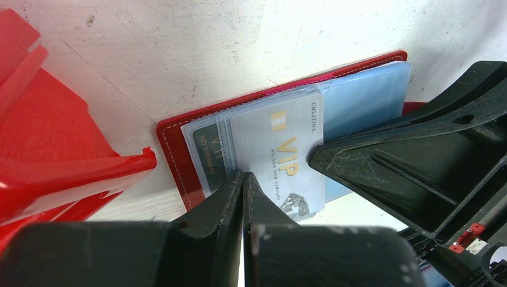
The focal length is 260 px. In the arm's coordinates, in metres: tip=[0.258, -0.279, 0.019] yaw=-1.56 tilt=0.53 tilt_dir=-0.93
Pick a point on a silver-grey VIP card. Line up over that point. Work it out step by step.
Silver-grey VIP card: at (277, 131)
Going straight down, the gripper lands at: (235, 164)
Offset right in the picture ≈ 0.022 m
Offset up in the picture ≈ 0.023 m
Picture right, in the arm's axes = (cos(yaw), sin(yaw)) = (cos(-1.56), sin(-1.56)) = (0.011, -1.000)
Picture up, in the arm's axes = (-sin(yaw), cos(yaw)) = (1.000, 0.011)
Move = offset right × picture right + offset up × picture up = 0.022 × (0.011, -1.000) + 0.023 × (1.000, 0.011) = (0.023, -0.022) m
Goal = tip + move = (0.258, -0.279) + (0.023, -0.022) = (0.281, -0.301) m
Distance to move = √(0.023² + (-0.022)²) = 0.032 m
Lined up already (within 0.02 m)? 0.032 ≥ 0.02, so no
